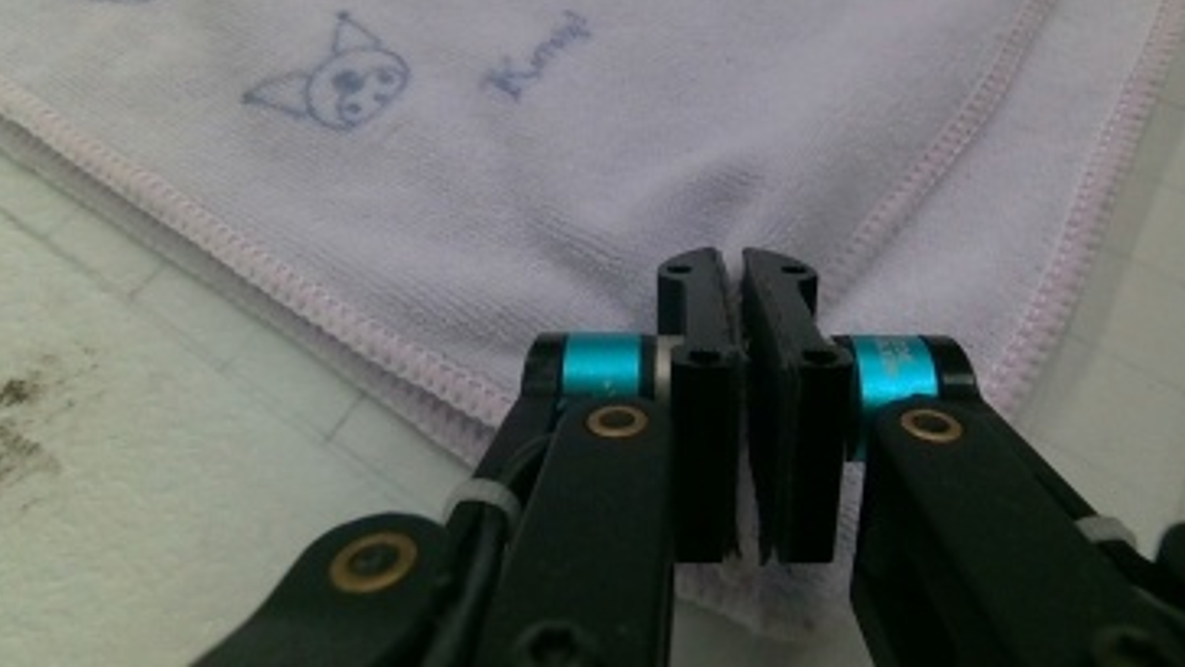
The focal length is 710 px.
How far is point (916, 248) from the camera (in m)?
0.116
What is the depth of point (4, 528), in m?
0.106
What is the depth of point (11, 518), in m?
0.107
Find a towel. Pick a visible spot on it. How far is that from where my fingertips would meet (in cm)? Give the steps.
Where the fingertips would meet: at (721, 323), depth ≈ 11.4 cm
Towel: at (418, 102), depth ≈ 13.3 cm
Ahead = object depth - fingertip depth = 13.3 - 11.4 = 1.9 cm
Right of the fingertips ≈ -5.6 cm
Down from the fingertips ≈ -4.0 cm
Straight-line distance = sqrt(ahead^2 + right^2 + down^2) = sqrt(1.9^2 + (-5.6)^2 + (-4.0)^2) = 7.1 cm
